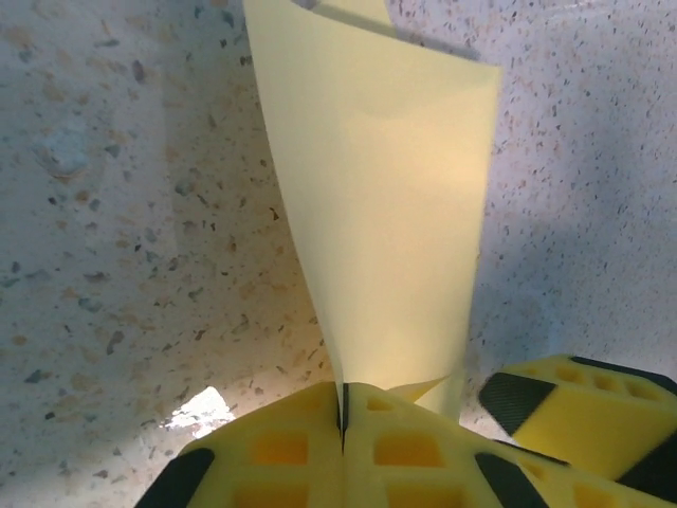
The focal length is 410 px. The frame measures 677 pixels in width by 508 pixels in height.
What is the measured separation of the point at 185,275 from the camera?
0.288 ft

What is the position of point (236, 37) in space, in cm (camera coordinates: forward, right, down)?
(8.4, -2.1, -4.4)

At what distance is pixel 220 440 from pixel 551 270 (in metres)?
0.173

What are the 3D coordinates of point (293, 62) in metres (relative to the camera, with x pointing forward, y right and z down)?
(0.092, -0.010, -0.043)

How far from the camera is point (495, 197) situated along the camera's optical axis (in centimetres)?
15.1

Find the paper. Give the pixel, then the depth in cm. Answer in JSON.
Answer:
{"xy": [392, 212], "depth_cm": 12.0}

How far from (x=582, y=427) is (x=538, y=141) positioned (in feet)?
0.354

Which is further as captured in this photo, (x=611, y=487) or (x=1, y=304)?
(x=611, y=487)

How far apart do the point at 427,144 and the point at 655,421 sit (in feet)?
0.395

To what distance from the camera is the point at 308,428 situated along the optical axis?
0.231 ft

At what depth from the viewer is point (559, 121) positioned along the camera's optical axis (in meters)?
0.166

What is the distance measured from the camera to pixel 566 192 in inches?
7.21

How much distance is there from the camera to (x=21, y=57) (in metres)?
0.065

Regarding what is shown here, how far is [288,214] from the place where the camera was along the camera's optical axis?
10.0 cm

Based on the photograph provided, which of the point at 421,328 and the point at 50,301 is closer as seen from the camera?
the point at 50,301

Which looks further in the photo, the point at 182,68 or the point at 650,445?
the point at 650,445

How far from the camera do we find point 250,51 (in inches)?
3.38

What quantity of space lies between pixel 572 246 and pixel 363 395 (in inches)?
6.39
